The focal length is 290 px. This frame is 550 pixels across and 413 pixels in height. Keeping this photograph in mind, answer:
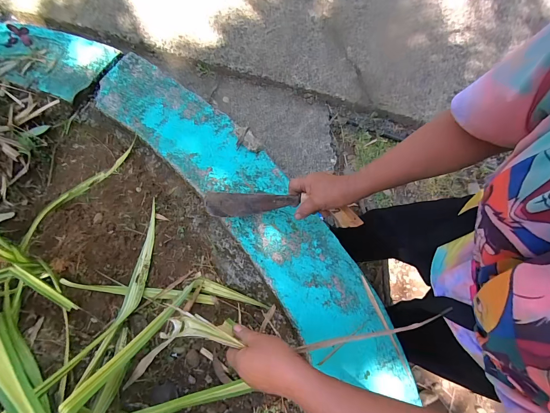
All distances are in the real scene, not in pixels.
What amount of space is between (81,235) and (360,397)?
63.1cm

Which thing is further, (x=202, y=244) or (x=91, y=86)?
(x=91, y=86)

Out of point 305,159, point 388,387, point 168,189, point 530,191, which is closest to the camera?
point 530,191

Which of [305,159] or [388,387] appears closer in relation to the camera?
[388,387]

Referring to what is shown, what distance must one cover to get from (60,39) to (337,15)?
1144 mm

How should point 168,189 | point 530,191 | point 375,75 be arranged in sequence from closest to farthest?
point 530,191 → point 168,189 → point 375,75

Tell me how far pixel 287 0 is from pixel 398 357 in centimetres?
144.8

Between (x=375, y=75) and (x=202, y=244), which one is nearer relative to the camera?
(x=202, y=244)

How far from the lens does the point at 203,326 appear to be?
1.341 feet

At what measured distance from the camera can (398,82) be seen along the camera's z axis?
126.2 cm

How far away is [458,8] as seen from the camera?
1.520 meters

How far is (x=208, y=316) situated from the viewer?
644 mm

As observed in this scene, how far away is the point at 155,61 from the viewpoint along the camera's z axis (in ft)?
3.924

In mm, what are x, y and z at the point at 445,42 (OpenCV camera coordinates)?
(828, -793, 1407)

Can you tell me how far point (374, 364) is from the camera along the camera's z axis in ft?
1.751

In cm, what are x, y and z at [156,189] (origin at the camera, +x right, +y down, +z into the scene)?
(-28.5, -4.0, 70.0)

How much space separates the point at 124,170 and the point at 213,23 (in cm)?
85.5

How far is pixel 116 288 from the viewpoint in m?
0.626

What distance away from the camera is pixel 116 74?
74.2 cm

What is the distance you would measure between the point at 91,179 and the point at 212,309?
0.431m

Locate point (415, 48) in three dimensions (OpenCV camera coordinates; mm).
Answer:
(664, -746, 1370)

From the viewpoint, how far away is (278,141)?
114.0cm

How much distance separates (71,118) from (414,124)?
3.956ft
